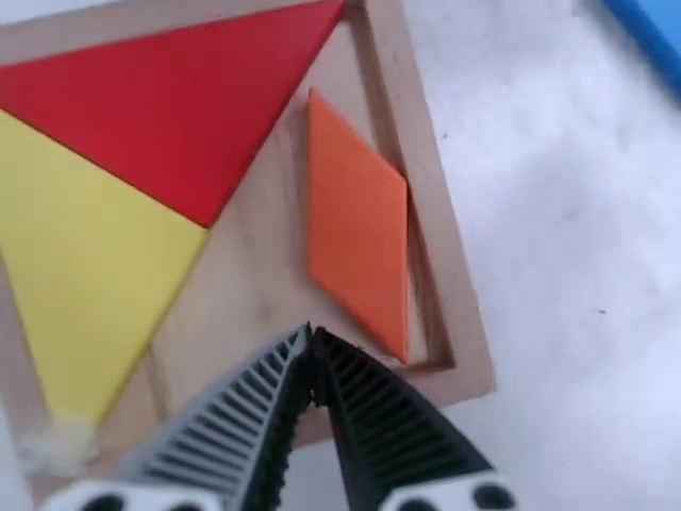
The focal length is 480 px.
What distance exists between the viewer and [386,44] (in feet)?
0.416

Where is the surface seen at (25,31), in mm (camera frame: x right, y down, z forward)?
(-80, -57, 121)

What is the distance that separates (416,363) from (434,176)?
5.1 cm

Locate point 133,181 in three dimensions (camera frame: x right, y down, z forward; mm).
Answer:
(-52, -19, 121)

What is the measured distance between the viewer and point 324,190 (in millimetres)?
125

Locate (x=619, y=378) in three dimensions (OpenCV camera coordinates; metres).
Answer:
(0.081, 0.035, 0.140)

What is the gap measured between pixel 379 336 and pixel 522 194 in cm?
5.8

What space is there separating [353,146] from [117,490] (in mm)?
90

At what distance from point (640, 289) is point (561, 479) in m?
0.060

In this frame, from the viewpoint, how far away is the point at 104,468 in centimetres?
12.3

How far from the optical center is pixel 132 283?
0.122 meters

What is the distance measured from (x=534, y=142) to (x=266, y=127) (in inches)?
2.98

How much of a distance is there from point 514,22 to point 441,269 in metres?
0.074

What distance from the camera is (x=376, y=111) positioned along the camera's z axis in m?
0.130

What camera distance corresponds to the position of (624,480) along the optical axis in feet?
0.460

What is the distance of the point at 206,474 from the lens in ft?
0.266

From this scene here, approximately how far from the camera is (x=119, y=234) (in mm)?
121

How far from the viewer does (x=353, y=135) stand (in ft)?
0.410
